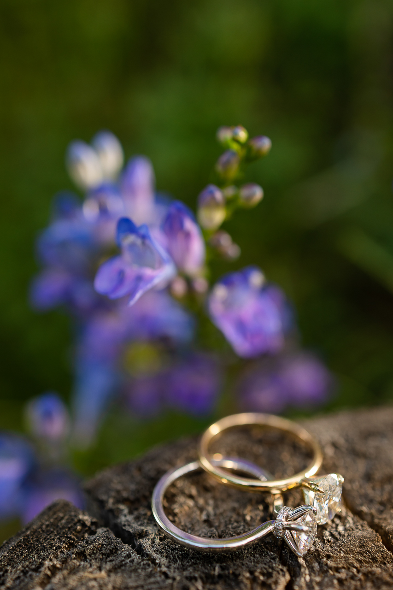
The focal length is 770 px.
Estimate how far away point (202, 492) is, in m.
0.127
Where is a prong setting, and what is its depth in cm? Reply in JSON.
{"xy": [296, 527], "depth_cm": 11.2}
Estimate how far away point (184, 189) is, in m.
0.226
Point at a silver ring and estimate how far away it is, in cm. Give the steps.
Position in the image: (280, 527)
Edges: (151, 499), (315, 532)
Size in pixels = sqrt((315 - 151)^2 + (532 - 499)^2) = 167 px
True size: about 2.5 cm
Distance from the camera = focal length * true size / size in pixels = 770 * 2.5 / 167 = 11.5 cm
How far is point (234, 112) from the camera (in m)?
0.223
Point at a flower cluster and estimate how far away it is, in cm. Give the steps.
Position in the image: (158, 284)
Edges: (108, 132), (198, 413)
Size in pixels = sqrt((198 - 108)^2 + (413 - 132)^2) = 295 px
True size: about 6.3 cm
Distance from the camera = focal length * true size / size in pixels = 770 * 6.3 / 295 = 16.4 cm
